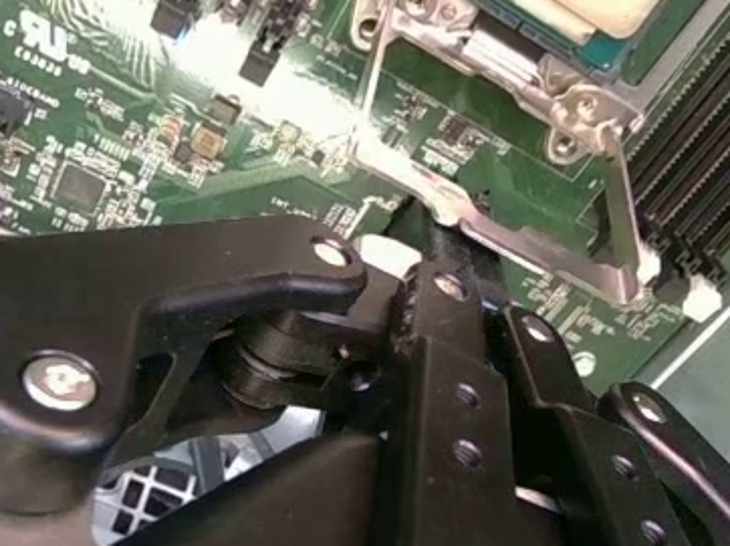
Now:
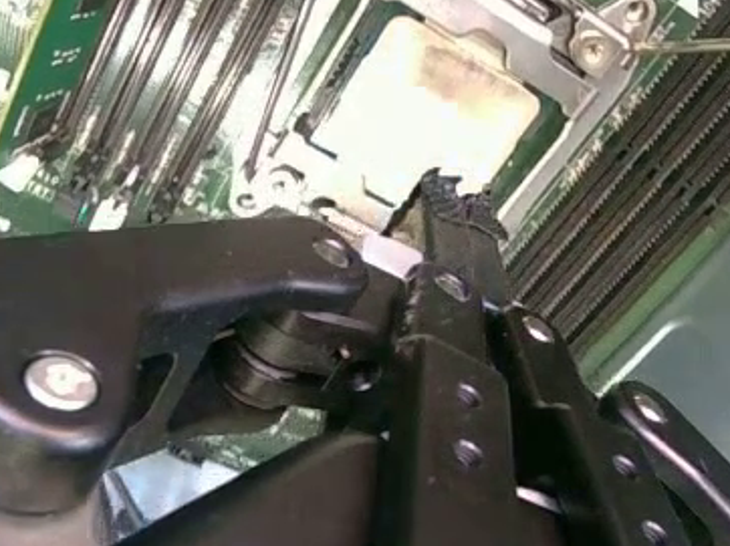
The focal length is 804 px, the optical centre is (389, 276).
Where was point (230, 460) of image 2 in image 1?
hidden
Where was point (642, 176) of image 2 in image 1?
out of view
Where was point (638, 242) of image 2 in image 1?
out of view
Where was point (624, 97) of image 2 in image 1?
out of view
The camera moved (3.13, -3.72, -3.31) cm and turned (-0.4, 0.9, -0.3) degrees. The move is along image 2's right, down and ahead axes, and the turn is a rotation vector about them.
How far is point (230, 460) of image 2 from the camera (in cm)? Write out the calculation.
Same point in image 1: hidden, so can't triangulate
Depth ≈ 26.5 cm
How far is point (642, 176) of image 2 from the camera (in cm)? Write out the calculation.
Same point in image 1: out of view, so can't triangulate
Depth ≈ 21.0 cm
